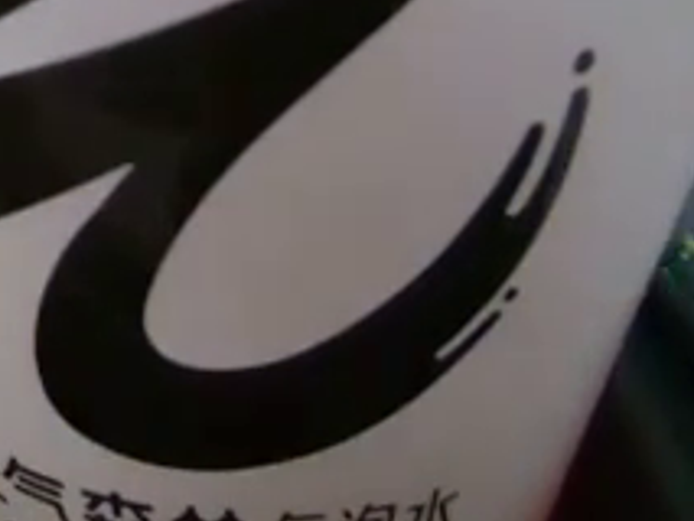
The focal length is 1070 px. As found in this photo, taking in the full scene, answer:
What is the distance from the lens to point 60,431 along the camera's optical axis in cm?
7.1

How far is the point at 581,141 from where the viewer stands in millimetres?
65

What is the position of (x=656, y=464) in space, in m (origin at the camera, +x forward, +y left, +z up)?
(0.084, -0.022, -0.015)

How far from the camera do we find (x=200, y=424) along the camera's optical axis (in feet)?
0.23

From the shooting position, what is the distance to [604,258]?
0.241 feet

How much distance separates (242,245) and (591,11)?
23 millimetres

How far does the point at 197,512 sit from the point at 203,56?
3.4 centimetres

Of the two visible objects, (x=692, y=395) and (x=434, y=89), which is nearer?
(x=434, y=89)

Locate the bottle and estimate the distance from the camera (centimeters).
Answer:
(245, 170), 5.9 centimeters

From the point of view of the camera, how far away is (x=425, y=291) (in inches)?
2.64

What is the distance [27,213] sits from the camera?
0.201 feet

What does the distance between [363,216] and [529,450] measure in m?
0.03

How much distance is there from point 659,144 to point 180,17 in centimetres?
3.2

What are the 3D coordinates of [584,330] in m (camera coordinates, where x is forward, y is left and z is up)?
(0.078, -0.016, -0.005)

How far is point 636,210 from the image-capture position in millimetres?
72

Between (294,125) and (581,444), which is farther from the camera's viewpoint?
(581,444)

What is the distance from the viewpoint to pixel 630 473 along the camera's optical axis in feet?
0.28
